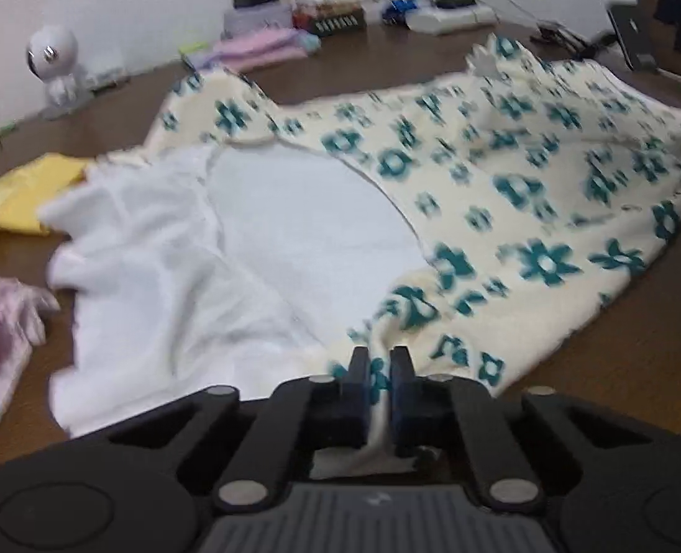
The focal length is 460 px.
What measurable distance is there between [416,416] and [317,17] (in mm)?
706

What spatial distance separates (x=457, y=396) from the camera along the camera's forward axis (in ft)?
0.311

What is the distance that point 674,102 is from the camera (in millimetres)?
391

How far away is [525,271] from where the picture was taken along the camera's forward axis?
21.9 cm

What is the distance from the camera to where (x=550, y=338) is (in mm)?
188

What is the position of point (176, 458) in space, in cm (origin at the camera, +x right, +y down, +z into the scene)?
(-2.7, 3.0, 6.8)

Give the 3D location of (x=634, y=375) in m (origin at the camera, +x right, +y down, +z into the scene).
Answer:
(0.126, 0.046, 0.171)

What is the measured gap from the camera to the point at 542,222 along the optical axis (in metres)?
0.246

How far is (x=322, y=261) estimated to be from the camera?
24.9 cm

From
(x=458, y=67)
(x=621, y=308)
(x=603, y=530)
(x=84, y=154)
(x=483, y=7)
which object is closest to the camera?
(x=603, y=530)

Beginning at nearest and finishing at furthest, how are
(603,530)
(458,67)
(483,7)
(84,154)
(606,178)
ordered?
(603,530) < (606,178) < (84,154) < (458,67) < (483,7)

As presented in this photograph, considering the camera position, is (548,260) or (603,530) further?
(548,260)

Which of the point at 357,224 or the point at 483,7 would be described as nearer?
the point at 357,224

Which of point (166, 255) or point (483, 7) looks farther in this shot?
point (483, 7)

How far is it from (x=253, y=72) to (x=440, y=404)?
546 millimetres

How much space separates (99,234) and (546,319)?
0.251m

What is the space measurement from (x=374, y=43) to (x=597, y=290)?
0.528 meters

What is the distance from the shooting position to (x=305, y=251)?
0.257 m

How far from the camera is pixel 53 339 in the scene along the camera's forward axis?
0.748 ft

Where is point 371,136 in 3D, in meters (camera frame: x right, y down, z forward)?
(0.022, -0.105, 0.339)

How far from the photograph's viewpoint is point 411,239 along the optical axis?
0.829ft

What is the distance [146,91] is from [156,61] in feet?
0.507

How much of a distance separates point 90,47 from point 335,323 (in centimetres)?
68.4
